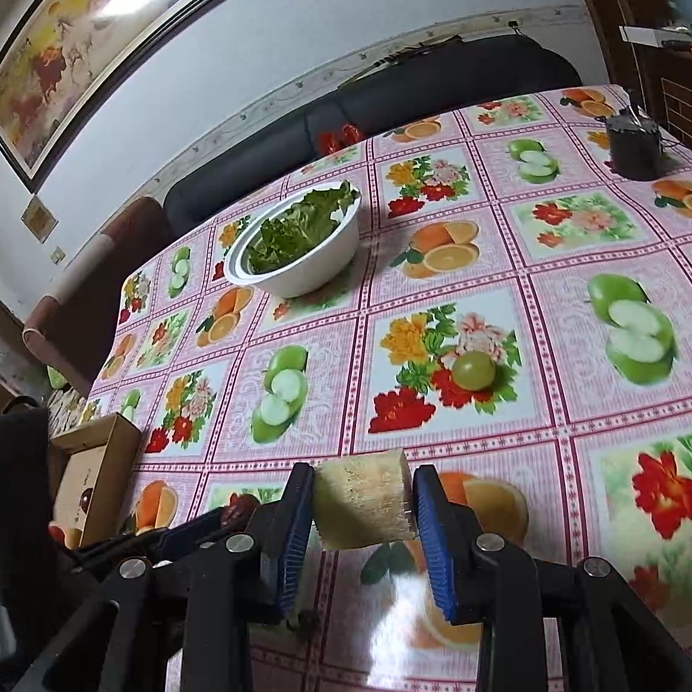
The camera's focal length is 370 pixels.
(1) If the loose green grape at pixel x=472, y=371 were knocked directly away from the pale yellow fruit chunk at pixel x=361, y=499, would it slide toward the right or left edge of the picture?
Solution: right
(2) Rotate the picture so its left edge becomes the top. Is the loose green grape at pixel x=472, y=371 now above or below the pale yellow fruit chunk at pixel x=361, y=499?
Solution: below
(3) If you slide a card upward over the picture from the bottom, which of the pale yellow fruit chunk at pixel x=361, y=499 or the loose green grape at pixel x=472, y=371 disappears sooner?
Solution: the pale yellow fruit chunk
